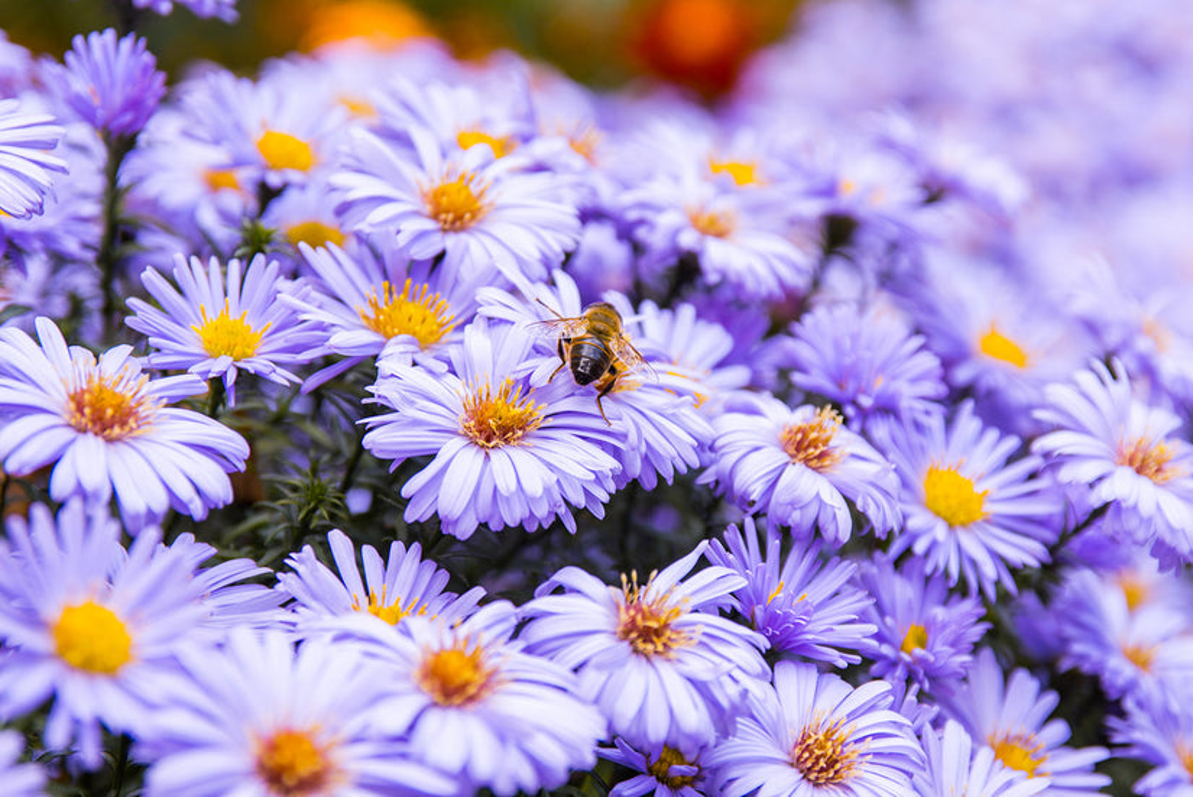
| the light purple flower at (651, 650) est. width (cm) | 3 |
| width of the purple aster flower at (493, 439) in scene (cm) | 3 |
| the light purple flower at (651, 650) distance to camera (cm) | 17 |
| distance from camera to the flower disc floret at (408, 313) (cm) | 20 |
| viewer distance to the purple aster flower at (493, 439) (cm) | 18 |
